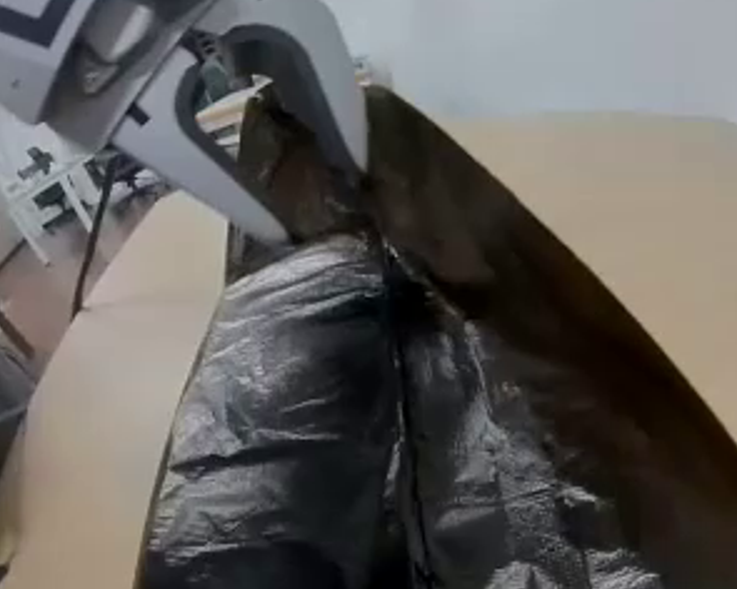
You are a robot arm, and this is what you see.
The spot at (306,540) or the spot at (598,190), farther from camera? -> the spot at (598,190)
From where the camera stands, is the spot at (266,413) or the spot at (303,552) closer? -> the spot at (303,552)
Q: distance between the spot at (291,228) and the spot at (488,413)? -> ~124 millimetres
Where along the depth axis is the spot at (635,515), counting from the camera? -> ~81 millimetres
Which one is farther, camera-wise: the spot at (488,413) or the spot at (291,228)? -> the spot at (291,228)
What is the Euclidean distance between the spot at (598,190) and the spot at (635,515)? -> ~289 millimetres
